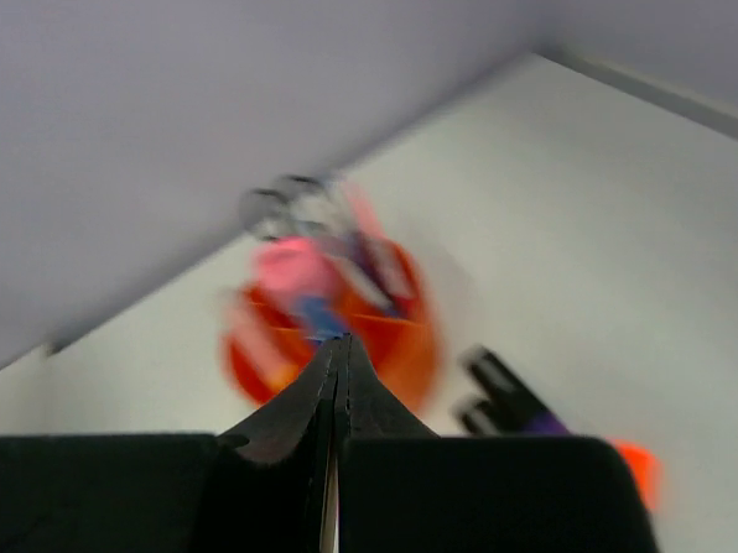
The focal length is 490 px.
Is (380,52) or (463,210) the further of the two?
(380,52)

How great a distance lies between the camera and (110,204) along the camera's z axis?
1.688 ft

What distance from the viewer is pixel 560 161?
461 mm

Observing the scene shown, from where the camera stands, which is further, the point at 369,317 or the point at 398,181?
the point at 398,181

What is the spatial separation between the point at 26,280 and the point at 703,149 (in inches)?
26.53

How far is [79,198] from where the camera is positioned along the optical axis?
0.495 m

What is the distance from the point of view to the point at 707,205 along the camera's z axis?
38.1cm

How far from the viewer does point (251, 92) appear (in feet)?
1.675

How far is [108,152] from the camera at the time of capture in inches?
18.94

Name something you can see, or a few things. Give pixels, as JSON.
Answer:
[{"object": "orange cup", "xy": [389, 337]}]

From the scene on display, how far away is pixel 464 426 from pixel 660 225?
0.727 ft

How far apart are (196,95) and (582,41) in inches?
17.82

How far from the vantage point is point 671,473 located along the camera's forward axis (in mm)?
280

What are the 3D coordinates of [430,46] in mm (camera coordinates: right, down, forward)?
(72, -270, 575)

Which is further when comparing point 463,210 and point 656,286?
point 463,210

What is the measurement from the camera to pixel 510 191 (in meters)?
0.458

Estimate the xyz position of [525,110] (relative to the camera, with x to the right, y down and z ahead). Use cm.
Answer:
(16.6, -17.6, 52.2)

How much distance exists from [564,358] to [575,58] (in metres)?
0.398
